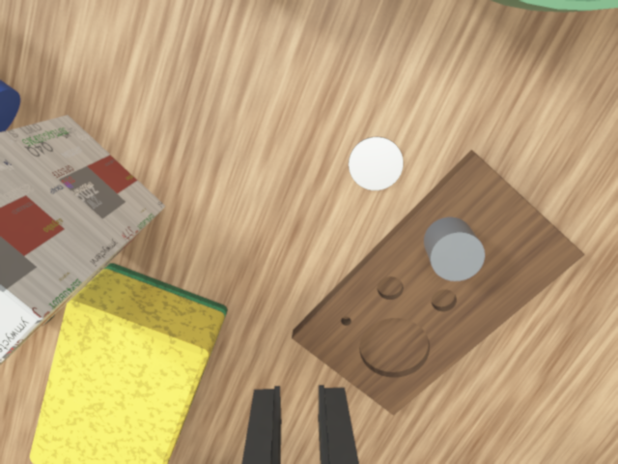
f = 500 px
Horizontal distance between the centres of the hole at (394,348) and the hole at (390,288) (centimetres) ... 3
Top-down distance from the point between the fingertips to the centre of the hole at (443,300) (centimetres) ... 6
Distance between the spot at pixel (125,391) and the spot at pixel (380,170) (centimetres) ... 15
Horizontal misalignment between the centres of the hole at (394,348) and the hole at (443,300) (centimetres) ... 3
